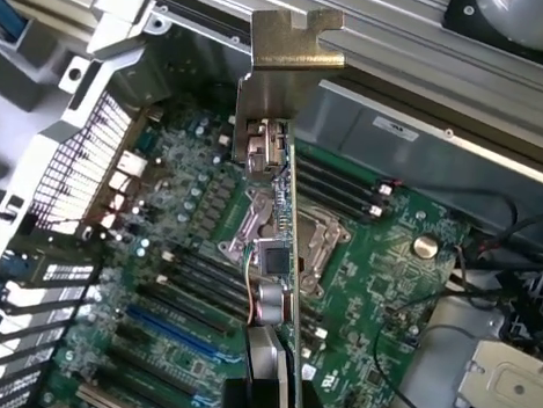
[request] distance camera the spot at (536, 87)
(in centimetres)
[reply] Approximately 45.9 cm
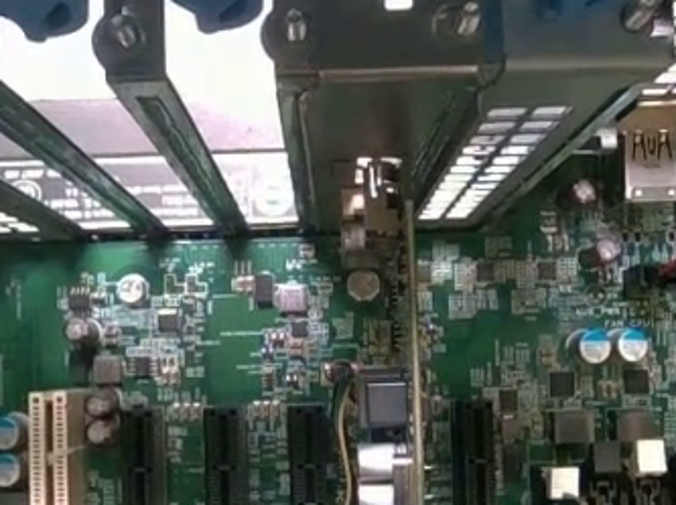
[request] distance camera the spot at (254, 197)
(in centimetres)
[reply] Approximately 20.1 cm
